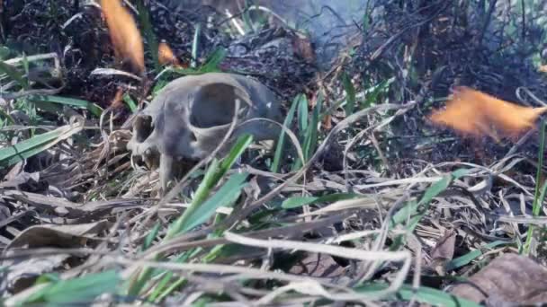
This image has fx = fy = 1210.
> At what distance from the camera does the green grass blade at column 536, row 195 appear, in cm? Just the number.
58.7
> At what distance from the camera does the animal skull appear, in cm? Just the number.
65.5
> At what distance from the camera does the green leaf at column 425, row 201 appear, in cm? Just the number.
54.2
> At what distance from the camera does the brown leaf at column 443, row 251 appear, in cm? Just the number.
58.8
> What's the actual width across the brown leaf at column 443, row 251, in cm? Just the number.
1.0
